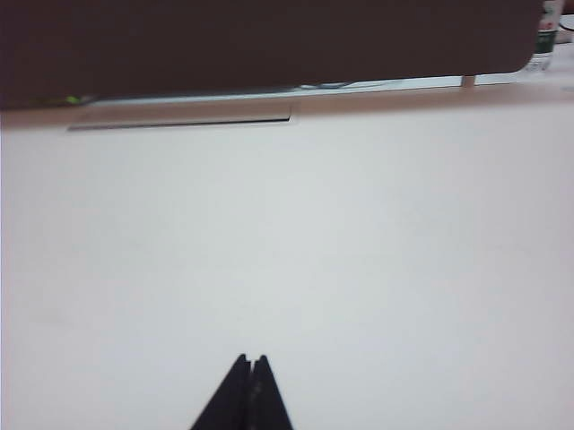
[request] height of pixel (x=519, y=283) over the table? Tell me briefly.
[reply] It's 0.0cm up.
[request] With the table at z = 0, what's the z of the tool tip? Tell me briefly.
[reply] The tips are 13.8cm up.
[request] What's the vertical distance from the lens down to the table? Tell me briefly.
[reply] It's 21.9cm up.
